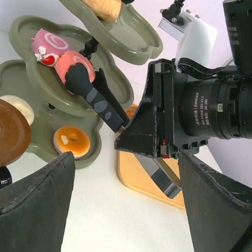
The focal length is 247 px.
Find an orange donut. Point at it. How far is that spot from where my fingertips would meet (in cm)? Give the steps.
Where the fingertips would meet: at (126, 157), depth: about 14.9 cm
Orange donut: at (71, 140), depth: about 46.5 cm
Forward = object depth - fingertip depth = 46.5 - 14.9 = 31.6 cm
Right of the fingertips: about -10.6 cm
Down from the fingertips: about 0.6 cm
Straight-line distance = sqrt(forward^2 + right^2 + down^2) = sqrt(31.6^2 + (-10.6)^2 + 0.6^2) = 33.3 cm
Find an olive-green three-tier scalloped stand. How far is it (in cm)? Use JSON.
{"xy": [22, 30], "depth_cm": 39.0}
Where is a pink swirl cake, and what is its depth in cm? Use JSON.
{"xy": [66, 60], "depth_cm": 35.4}
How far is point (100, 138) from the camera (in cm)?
55.6
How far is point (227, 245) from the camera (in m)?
0.08
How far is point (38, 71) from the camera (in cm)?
36.0
